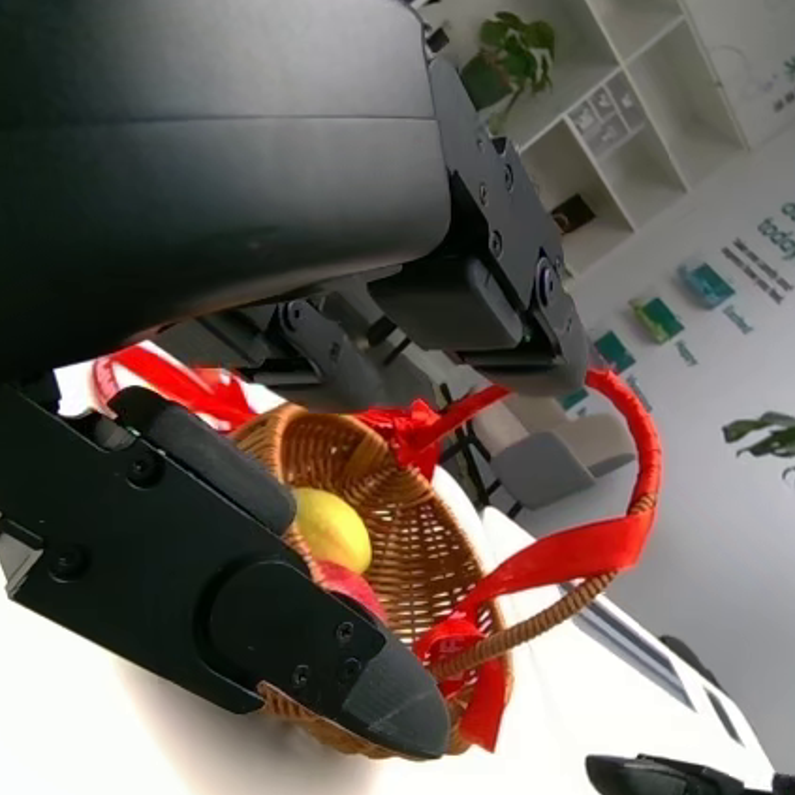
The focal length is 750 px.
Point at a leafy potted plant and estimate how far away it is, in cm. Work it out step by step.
Position in the image: (514, 62)
Edge pixels: (480, 31), (535, 93)
Apparent size = sqrt((535 - 480)^2 + (93 - 31)^2) = 83 px
Real size ≈ 39.1 cm
Distance from the camera = focal length * real size / apparent size = 750 * 39.1 / 83 = 353.3 cm
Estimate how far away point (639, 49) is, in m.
3.335
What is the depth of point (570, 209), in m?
4.073
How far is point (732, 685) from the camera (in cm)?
255.9
